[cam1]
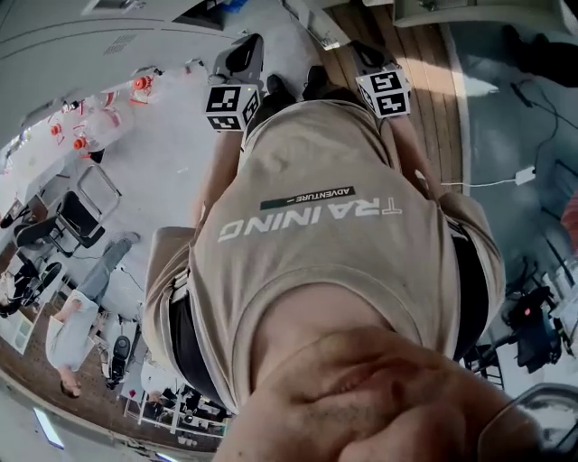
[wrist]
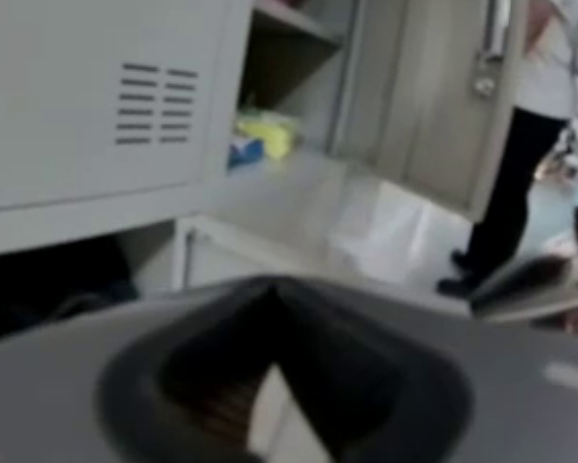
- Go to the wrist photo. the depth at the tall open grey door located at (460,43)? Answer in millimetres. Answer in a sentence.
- The camera's distance to the tall open grey door located at (460,43) comes out to 278 mm.
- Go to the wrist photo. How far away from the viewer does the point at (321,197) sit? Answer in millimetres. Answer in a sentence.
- The point at (321,197) sits 495 mm from the camera.
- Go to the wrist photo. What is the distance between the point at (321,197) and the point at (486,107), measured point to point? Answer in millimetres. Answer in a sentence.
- The point at (321,197) and the point at (486,107) are 279 mm apart.
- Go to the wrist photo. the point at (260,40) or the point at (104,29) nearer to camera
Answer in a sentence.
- The nearer to the camera, of the point at (260,40) and the point at (104,29), is the point at (104,29).
